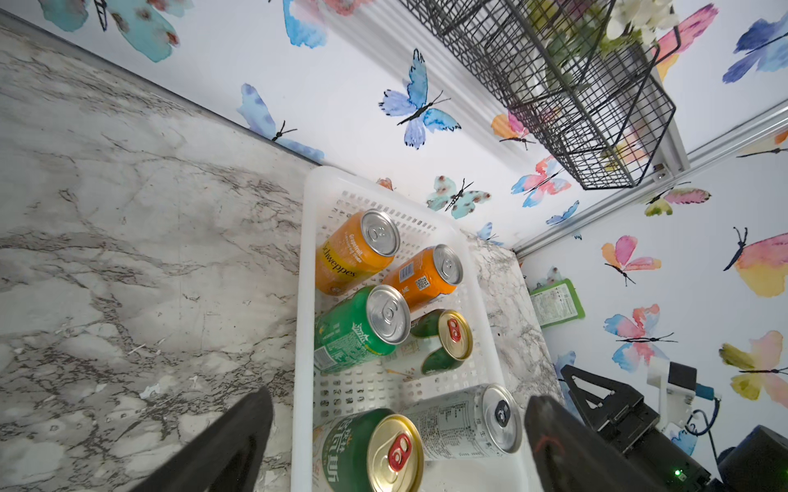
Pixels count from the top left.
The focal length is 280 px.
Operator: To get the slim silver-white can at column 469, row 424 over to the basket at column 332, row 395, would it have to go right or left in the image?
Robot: left
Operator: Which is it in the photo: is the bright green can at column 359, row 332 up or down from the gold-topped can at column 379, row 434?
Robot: up
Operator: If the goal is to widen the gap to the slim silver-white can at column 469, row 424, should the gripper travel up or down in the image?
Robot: up
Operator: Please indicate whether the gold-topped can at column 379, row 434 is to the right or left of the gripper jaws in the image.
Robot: left
